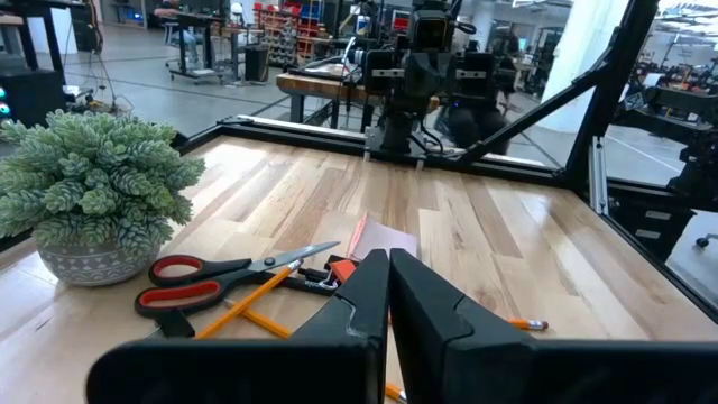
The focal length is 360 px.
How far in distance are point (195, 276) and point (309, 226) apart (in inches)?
6.41

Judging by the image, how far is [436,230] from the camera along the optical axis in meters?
0.50

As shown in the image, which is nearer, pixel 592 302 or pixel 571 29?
pixel 592 302

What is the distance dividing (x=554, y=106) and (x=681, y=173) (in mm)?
335

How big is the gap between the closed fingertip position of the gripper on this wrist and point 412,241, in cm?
34.2

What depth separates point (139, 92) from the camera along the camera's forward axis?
4.28 metres

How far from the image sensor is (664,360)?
35 mm

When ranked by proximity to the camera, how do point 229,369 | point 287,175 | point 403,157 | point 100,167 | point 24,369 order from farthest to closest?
point 403,157 → point 287,175 → point 100,167 → point 24,369 → point 229,369

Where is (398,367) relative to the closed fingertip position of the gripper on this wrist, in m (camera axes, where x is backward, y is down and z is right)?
(-0.170, 0.106, 0.019)

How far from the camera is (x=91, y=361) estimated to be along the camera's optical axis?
0.25 m

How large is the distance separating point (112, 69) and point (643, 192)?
20.487 feet

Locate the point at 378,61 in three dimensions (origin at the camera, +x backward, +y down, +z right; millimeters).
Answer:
(-664, -263, 32)

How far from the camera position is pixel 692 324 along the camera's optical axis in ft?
1.23

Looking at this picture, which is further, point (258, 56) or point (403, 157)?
point (258, 56)

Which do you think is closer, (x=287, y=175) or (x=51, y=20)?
(x=287, y=175)

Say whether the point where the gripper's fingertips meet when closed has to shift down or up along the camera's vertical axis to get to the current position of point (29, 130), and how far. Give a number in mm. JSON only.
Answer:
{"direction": "up", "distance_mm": 76}

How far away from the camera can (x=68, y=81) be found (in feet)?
12.60

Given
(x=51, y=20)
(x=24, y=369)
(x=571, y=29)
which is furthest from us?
(x=571, y=29)

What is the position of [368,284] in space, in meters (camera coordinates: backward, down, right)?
(-0.080, 0.018, 0.002)

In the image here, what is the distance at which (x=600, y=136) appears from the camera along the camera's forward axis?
67.3cm

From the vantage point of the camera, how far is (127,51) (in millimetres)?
5266

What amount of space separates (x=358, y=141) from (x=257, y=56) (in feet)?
16.76

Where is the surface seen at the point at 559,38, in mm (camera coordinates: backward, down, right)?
(-4315, -1992, 2374)

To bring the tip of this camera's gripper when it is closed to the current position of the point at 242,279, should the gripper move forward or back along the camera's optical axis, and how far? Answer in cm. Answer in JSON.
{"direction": "forward", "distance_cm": 22.8}

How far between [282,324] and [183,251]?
150 millimetres

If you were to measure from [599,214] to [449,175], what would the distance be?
0.875ft

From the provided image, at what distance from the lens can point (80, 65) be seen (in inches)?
170.51
